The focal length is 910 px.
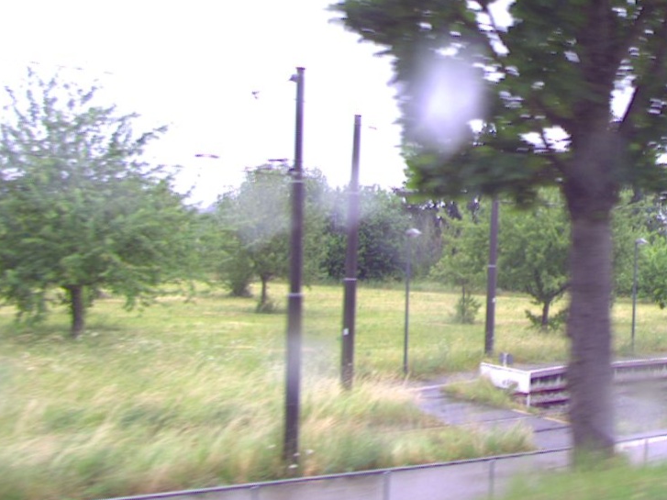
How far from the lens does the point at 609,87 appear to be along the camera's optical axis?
6.68 meters

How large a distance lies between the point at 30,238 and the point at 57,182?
1934 mm

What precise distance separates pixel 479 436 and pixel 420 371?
9882 mm

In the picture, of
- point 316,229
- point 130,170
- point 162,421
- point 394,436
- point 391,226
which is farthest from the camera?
point 391,226

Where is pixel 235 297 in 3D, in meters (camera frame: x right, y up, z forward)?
(-6.09, -3.04, 62.39)

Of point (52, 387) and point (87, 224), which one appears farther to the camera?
point (87, 224)

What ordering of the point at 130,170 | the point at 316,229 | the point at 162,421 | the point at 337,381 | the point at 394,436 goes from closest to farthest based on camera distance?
the point at 394,436, the point at 162,421, the point at 337,381, the point at 130,170, the point at 316,229

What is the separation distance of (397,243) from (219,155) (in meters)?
61.5

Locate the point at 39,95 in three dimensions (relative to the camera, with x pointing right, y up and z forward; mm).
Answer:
(-8240, 4281, 29027)

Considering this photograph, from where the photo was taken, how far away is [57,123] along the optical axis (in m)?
27.4

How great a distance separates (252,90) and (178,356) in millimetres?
9722

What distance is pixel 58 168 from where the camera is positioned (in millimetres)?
26269

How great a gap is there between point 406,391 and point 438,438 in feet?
14.3

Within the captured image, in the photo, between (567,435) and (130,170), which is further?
(130,170)

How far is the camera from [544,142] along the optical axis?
6933 millimetres

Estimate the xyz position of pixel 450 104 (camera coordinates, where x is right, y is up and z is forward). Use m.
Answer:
(0.85, 1.01, 6.56)

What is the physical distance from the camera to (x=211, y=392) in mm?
21806

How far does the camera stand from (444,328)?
145 feet

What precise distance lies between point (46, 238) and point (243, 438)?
13.6m

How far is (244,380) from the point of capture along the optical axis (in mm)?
23483

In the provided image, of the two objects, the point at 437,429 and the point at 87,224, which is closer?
the point at 437,429

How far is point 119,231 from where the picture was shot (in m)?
26.4

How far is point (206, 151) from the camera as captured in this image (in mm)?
16134
